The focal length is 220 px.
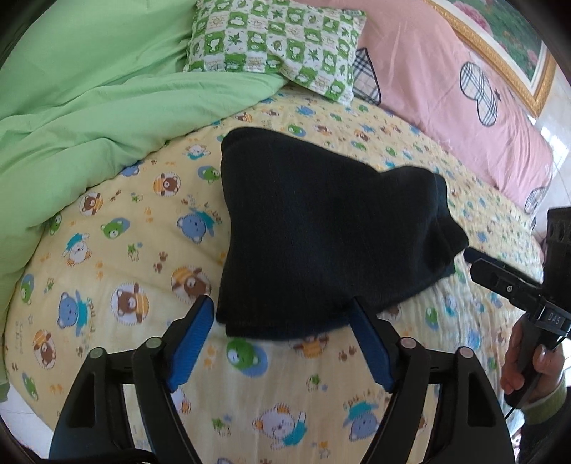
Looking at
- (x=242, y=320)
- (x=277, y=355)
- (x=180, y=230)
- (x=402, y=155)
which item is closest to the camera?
(x=242, y=320)

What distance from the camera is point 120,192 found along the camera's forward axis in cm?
18.3

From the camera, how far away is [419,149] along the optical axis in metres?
0.414

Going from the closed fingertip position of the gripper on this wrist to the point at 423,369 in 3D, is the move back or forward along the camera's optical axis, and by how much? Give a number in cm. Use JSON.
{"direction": "back", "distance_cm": 7.8}

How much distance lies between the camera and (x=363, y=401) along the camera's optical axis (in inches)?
5.08

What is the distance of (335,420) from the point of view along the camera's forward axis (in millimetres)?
116

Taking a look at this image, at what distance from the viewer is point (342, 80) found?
1.193 ft

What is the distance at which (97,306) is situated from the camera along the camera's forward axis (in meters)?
0.118

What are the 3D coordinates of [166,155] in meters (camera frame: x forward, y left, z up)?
(0.229, 0.141, 0.103)

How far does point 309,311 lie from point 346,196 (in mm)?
91

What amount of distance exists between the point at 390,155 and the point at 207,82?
0.344m

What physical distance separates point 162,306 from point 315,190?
141 millimetres

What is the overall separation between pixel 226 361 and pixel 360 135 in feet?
1.337

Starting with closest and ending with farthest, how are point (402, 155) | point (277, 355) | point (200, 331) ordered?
point (200, 331), point (277, 355), point (402, 155)

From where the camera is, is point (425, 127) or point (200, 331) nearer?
point (200, 331)

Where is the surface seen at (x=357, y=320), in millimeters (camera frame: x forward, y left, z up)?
(99, -38, -40)

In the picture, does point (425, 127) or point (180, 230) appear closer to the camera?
point (180, 230)

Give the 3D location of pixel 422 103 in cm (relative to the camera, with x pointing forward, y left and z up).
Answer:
(39.2, -36.1, 34.7)

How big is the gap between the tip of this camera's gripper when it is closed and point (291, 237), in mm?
37

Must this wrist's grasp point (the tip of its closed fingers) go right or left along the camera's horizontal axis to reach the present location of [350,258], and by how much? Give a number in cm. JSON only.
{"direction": "right", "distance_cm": 4.7}

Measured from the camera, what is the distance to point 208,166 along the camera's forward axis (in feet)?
0.767

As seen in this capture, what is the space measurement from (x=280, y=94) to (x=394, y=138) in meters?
0.265

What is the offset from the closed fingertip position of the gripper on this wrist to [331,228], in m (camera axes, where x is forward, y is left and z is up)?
(0.017, -0.035, 0.043)

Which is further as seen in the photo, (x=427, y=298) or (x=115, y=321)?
(x=427, y=298)

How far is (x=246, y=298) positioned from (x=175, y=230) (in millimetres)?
102

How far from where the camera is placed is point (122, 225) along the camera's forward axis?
0.163 metres

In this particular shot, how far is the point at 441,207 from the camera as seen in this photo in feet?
0.626
